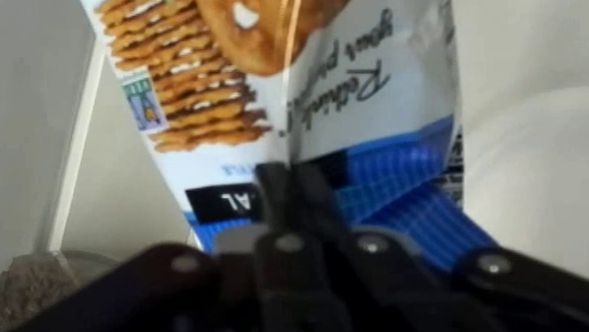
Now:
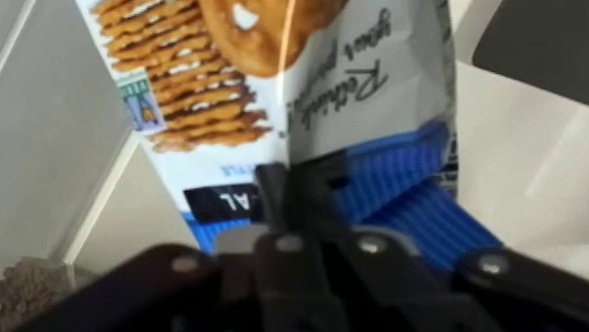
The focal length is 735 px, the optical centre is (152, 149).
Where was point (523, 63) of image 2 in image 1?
out of view
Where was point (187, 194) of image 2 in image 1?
moved
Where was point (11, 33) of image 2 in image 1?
out of view
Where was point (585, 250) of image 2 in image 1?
[560, 101]
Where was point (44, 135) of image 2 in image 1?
out of view
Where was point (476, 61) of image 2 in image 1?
out of view
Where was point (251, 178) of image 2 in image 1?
moved
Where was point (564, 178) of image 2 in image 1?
[518, 40]
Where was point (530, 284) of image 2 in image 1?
on the gripper
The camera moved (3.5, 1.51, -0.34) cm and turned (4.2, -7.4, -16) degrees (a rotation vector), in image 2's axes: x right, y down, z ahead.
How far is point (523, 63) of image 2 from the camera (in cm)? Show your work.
Same point in image 1: out of view, so can't triangulate
Depth by eye ≈ 43.8 cm
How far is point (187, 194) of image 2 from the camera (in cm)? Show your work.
Same point in image 1: it moved, so can't triangulate
Depth by eye ≈ 17.0 cm
